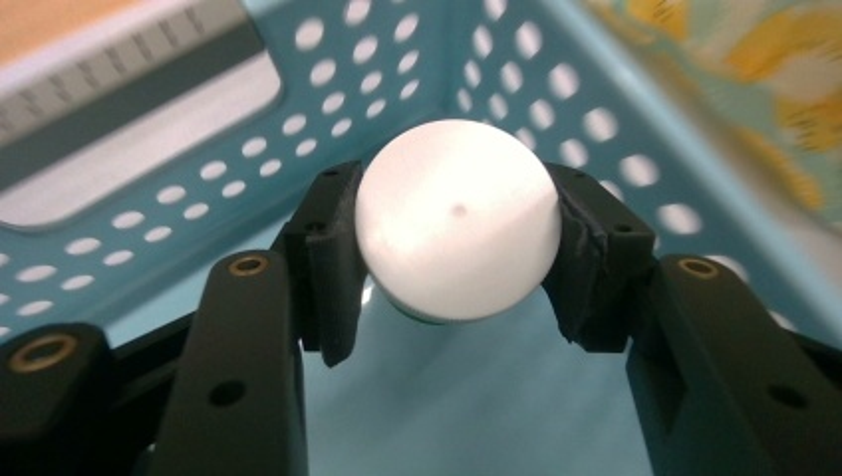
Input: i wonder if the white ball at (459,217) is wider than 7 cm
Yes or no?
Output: no
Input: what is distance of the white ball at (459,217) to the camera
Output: The white ball at (459,217) appears at a camera distance of 8.2 cm.
